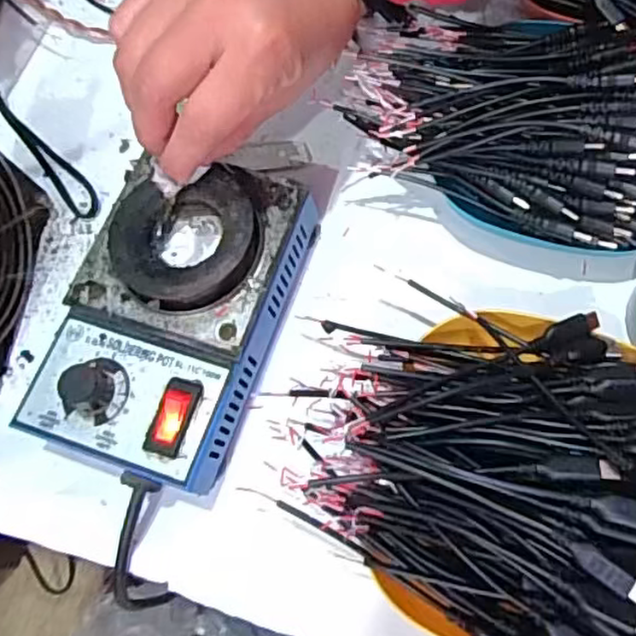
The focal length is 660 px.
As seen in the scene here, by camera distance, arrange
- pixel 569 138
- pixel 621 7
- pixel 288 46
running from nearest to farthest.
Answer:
pixel 288 46 → pixel 569 138 → pixel 621 7

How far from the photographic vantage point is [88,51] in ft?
1.421

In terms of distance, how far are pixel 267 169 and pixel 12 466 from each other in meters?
0.199

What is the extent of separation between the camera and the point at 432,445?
27.4 centimetres

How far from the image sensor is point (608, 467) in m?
0.253

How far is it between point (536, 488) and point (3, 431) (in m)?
0.262

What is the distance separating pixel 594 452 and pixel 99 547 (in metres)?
0.230

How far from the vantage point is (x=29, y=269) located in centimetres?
38.5

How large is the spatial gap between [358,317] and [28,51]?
0.293 m

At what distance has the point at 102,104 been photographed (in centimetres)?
42.0

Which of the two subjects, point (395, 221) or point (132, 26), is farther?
point (395, 221)

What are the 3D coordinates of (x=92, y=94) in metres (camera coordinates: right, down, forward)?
(-0.143, -0.149, 0.425)

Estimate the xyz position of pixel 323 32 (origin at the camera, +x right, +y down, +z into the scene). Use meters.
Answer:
(0.003, -0.129, 0.279)

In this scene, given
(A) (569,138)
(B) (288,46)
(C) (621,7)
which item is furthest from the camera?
(C) (621,7)

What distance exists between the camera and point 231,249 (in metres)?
0.308

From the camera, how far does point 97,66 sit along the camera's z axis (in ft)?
1.412

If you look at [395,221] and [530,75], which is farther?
[395,221]

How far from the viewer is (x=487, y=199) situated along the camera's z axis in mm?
322

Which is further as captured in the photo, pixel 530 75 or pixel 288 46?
pixel 530 75

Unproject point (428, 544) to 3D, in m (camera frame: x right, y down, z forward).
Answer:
(0.046, 0.085, 0.275)

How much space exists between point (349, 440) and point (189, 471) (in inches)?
2.96

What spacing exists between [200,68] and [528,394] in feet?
0.625

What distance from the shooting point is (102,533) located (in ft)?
1.120
